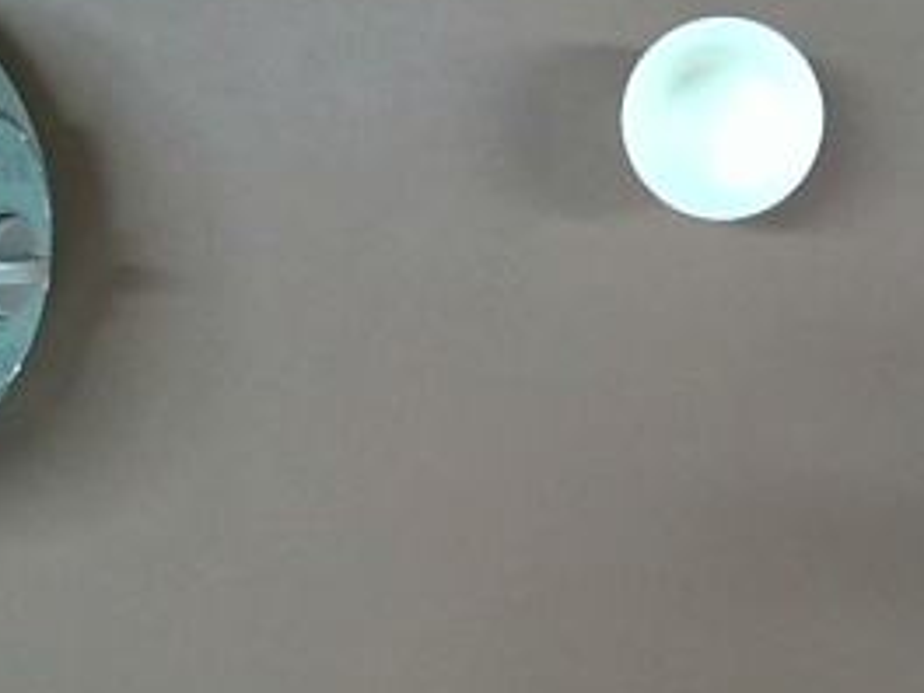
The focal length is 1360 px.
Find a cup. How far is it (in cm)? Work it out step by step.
Location: (722, 99)
Edges: (651, 48), (792, 189)
Span in pixels = √((792 − 651)² + (189 − 48)²) = 199 px
Actual span ≈ 7.7 cm
Depth = focal length × actual span / span in pixels = 1360 × 7.7 / 199 = 52.6 cm
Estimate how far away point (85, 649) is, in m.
0.625
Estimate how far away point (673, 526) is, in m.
0.620
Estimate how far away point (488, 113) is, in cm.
60.1
